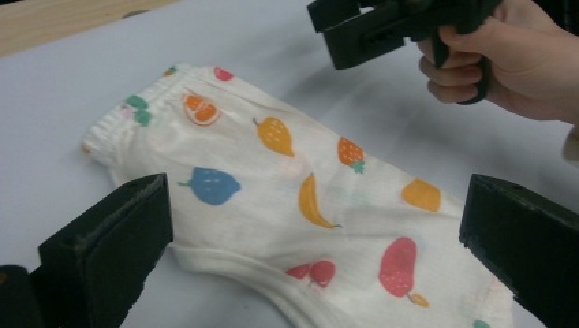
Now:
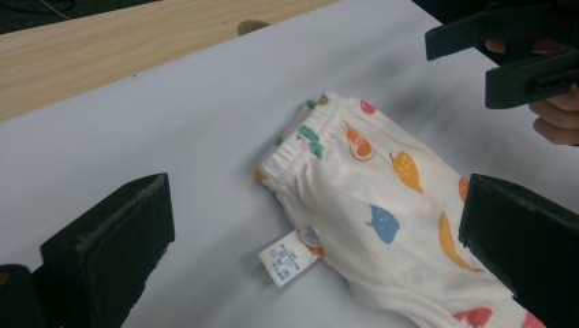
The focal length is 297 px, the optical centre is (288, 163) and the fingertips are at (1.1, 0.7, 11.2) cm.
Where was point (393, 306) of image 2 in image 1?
[208, 268]
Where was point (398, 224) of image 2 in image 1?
[238, 186]
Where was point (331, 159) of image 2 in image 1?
[160, 126]
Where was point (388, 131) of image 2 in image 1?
[249, 97]
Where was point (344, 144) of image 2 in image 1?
[179, 109]
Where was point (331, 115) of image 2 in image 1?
[172, 84]
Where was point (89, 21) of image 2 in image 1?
out of view
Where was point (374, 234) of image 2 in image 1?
[189, 194]
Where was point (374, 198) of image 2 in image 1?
[217, 163]
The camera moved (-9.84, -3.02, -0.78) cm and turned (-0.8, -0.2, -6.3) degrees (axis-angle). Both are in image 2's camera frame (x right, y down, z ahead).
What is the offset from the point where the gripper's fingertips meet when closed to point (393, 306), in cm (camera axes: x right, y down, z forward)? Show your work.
Same point in image 1: (208, 268)
Lens distortion: small
Corrected for the turn = (208, 268) rotated by (0.8, 0.2, 6.3) degrees = (199, 254)
Disparity in x = 199 − 393 = -194 px
Pixels from centre = 199 − 288 = -89 px
Depth = (focal length × move right − pixels from centre × move ahead) / disparity = (297 × (-9.84) − (-89) × (-0.78)) / (-194) = (-2922.48 − 69.42) / (-194) = -2991.9 / (-194) = 15.4 cm
Right of the camera = (x − centre x) × depth / focal length = (393 − 288) × 15.4 / 297 = 5.4 cm
Down from the camera = (y − centre y) × depth / focal length = (306 − 163) × 15.4 / 297 = 7.4 cm
From the fingertips = (right, down, depth) − fingertips = (5.4, 7.4, 15.4) − (1.1, 0.7, 11.2) = (4.3, 6.7, 4.2) cm
Between the fingers? no
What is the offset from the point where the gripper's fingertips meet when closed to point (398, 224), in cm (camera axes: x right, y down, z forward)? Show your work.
Same point in image 1: (238, 186)
Lens distortion: small
Corrected for the turn = (238, 186) rotated by (0.8, 0.2, 6.3) degrees = (237, 176)
Disparity in x = 237 − 398 = -161 px
Pixels from centre = 237 − 288 = -51 px
Depth = (focal length × move right − pixels from centre × move ahead) / disparity = (297 × (-9.84) − (-51) × (-0.78)) / (-161) = (-2922.48 − 39.78) / (-161) = -2962.26 / (-161) = 18.4 cm
Right of the camera = (x − centre x) × depth / focal length = (398 − 288) × 18.4 / 297 = 6.8 cm
Down from the camera = (y − centre y) × depth / focal length = (224 − 163) × 18.4 / 297 = 3.8 cm
From the fingertips = (right, down, depth) − fingertips = (6.8, 3.8, 18.4) − (1.1, 0.7, 11.2) = (5.7, 3.1, 7.2) cm
Between the fingers? no
